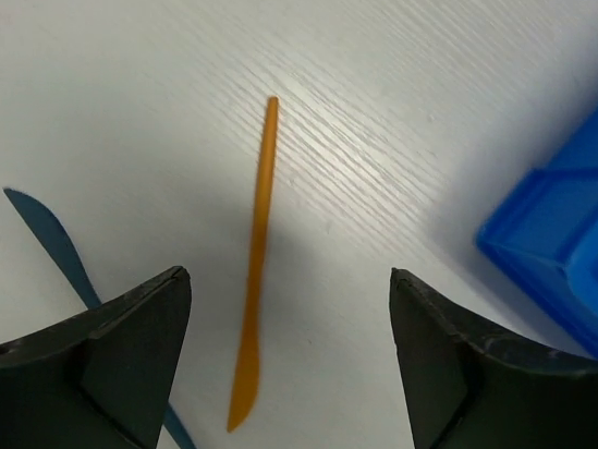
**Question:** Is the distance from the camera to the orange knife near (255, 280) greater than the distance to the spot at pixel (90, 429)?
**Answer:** yes

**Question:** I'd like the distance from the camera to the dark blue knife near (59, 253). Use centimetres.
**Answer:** 22.4 cm from the camera.

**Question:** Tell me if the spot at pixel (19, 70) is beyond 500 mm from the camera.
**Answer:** no

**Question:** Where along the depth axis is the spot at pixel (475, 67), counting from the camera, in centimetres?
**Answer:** The camera is 23.2 cm from the spot at pixel (475, 67).

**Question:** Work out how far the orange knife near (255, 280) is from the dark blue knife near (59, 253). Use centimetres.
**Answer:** Roughly 10.4 cm.

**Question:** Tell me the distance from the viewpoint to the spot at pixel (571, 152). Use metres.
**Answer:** I'd estimate 0.221 m.

